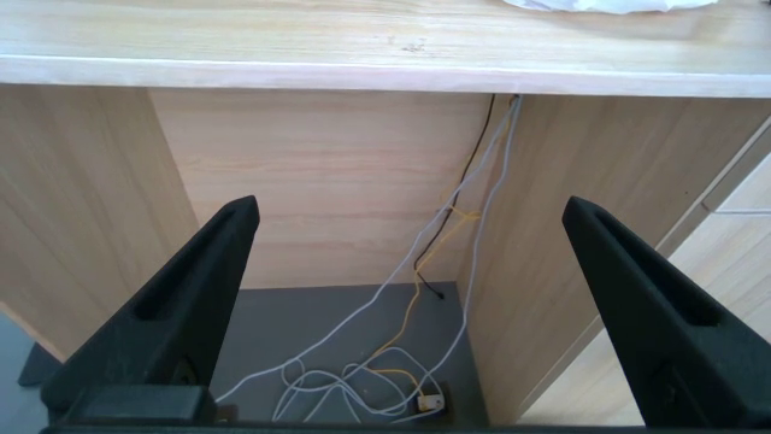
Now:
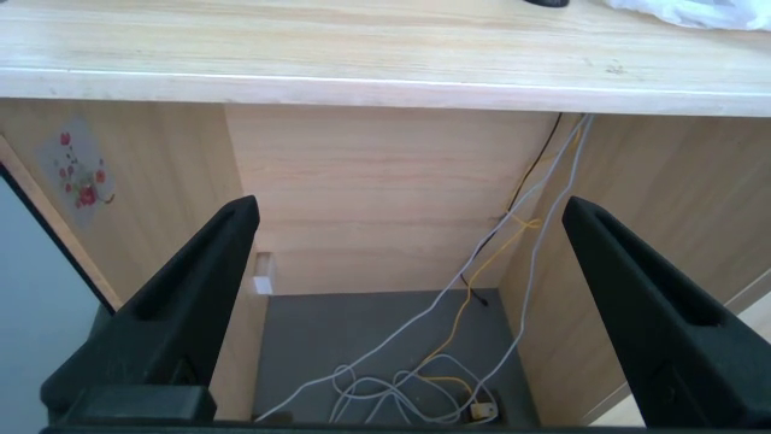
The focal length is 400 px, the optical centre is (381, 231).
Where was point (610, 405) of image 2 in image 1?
[539, 395]
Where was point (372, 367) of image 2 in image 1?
[319, 359]
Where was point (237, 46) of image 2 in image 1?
[30, 22]
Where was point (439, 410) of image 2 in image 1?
[385, 402]
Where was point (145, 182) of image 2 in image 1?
[26, 167]
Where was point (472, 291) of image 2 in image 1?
[426, 284]
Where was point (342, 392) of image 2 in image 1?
[290, 384]
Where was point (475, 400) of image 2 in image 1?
[420, 392]
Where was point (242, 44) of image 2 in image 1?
[36, 20]
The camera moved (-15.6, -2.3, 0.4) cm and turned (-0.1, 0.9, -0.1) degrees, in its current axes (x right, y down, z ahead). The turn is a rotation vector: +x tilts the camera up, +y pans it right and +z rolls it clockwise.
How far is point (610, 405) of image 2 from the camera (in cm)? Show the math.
Same point in image 1: (539, 395)
Lens distortion: small
Corrected for the turn = (539, 395) rotated by (0.1, -0.9, 0.1) degrees = (531, 393)
Parallax in x = 531 - 610 = -79 px
Pixels from centre = 531 - 381 = 150 px
Depth = (focal length * move right - pixels from centre * move ahead) / parallax = (400 * (-15.6) - 150 * 0.4) / (-79) = (-6240 - 60) / (-79) = -6300 / (-79) = 79.7 cm
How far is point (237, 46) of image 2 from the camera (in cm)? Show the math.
Same point in image 1: (30, 22)
Lens distortion: small
Corrected for the turn = (30, 22) rotated by (0.1, -0.9, 0.1) degrees = (19, 18)
Parallax in x = 19 - 237 = -218 px
Pixels from centre = 19 - 381 = -362 px
Depth = (focal length * move right - pixels from centre * move ahead) / parallax = (400 * (-15.6) - (-362) * 0.4) / (-218) = (-6240 - (-144.8)) / (-218) = -6095.2 / (-218) = 28.0 cm
